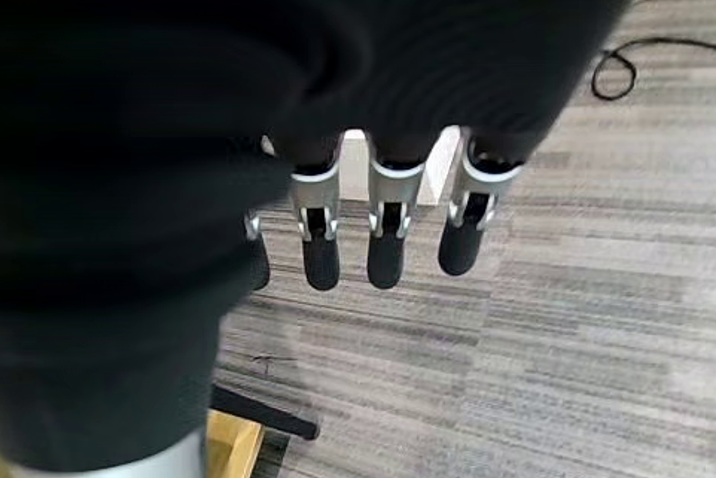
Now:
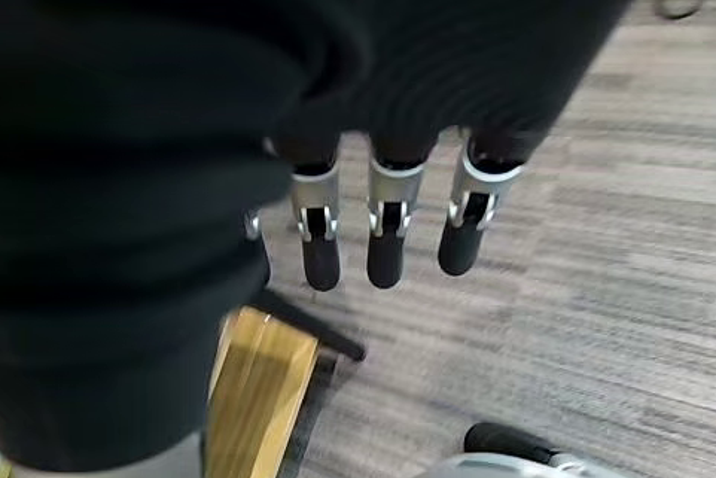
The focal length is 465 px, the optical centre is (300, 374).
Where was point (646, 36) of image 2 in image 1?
[583, 116]
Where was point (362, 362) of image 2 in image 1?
[315, 440]
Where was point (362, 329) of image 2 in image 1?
[315, 405]
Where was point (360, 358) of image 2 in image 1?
[313, 436]
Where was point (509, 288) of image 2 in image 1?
[461, 361]
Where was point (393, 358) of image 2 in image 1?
[347, 435]
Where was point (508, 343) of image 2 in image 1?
[463, 418]
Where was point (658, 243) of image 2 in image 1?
[606, 314]
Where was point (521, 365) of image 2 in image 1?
[478, 442]
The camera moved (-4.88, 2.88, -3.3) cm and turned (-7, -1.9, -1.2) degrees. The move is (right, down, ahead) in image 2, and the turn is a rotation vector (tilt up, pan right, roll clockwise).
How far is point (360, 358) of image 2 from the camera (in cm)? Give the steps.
In image 1: (313, 436)
Lens distortion: small
Corrected for the turn = (313, 436) rotated by (7, 1.9, 1.2) degrees = (328, 379)
Disparity in x = 328 - 360 = -32 px
Pixels from centre = 328 - 300 = 28 px
Depth = (focal length * move right - pixels from centre * move ahead) / disparity = (465 * (-4.88) - 28 * (-3.3)) / (-32) = (-2269.2 - (-92.4)) / (-32) = -2176.8 / (-32) = 68.0 cm
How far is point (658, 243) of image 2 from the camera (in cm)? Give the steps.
In image 1: (606, 314)
Lens distortion: small
Corrected for the turn = (606, 314) rotated by (7, 1.9, 1.2) degrees = (638, 260)
Disparity in x = 638 - 658 = -20 px
Pixels from centre = 638 - 300 = 338 px
Depth = (focal length * move right - pixels from centre * move ahead) / disparity = (465 * (-4.88) - 338 * (-3.3)) / (-20) = (-2269.2 - (-1115.4)) / (-20) = -1153.8 / (-20) = 57.7 cm
